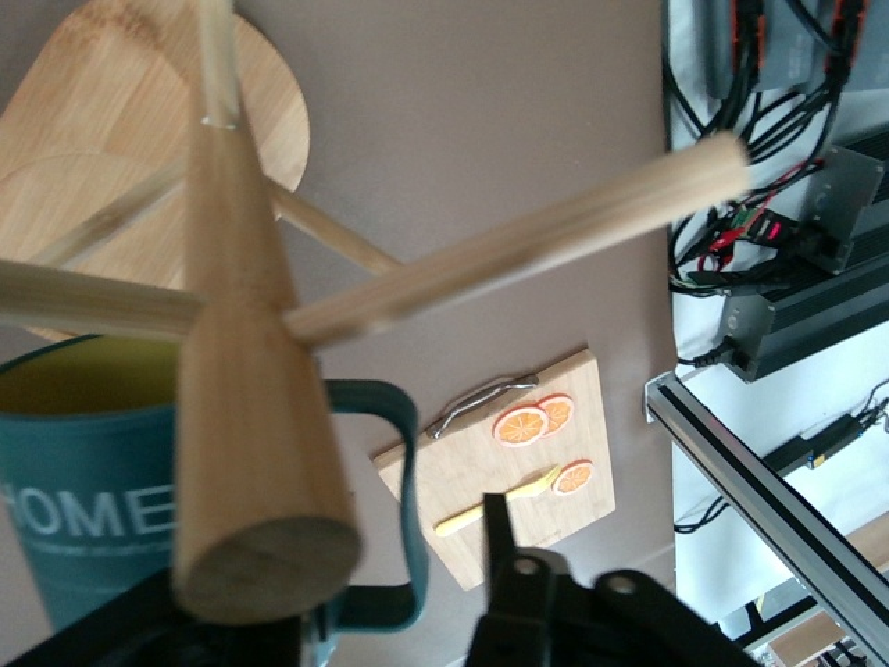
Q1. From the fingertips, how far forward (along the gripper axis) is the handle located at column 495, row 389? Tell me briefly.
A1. Approximately 34.8 cm.

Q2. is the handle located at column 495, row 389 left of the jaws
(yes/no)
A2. No

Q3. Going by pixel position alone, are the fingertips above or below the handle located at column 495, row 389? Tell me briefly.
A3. In the frame, the fingertips are below the handle located at column 495, row 389.

